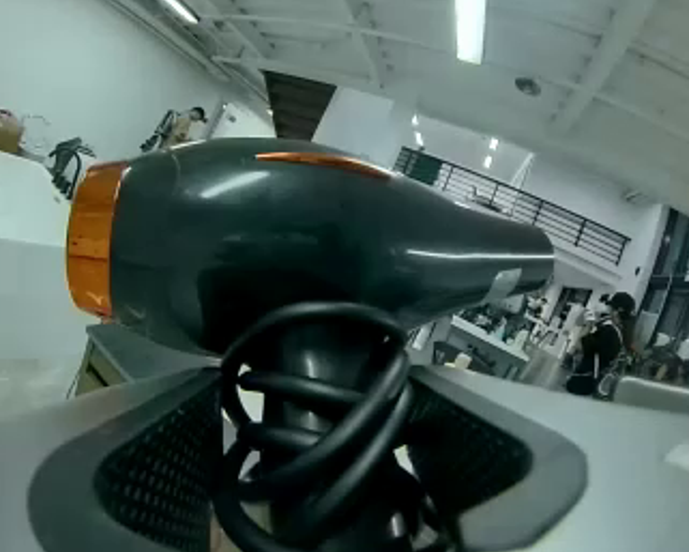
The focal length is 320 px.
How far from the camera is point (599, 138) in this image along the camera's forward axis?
2658 millimetres

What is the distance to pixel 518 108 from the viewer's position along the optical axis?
9.547ft

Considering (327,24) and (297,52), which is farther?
(297,52)

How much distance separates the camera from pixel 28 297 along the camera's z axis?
1.020 m

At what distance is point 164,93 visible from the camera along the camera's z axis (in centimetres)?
410.4

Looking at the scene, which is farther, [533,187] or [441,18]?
[533,187]

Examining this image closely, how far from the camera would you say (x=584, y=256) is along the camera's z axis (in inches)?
304.93

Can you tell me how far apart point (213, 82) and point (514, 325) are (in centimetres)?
580.1

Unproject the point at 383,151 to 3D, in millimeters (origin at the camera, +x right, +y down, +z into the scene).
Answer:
(437, -1345, 3329)

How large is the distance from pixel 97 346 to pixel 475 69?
342.9 centimetres

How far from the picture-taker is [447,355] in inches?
100.88

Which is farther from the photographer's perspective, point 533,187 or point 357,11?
point 533,187

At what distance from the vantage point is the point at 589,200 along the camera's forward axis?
24.871ft

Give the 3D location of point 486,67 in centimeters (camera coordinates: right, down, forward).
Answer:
(136.9, -188.1, 249.9)

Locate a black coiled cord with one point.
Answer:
[320,445]

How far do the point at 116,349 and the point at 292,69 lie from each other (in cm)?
428.9

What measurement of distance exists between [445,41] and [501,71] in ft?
1.986

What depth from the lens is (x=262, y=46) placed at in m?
3.585
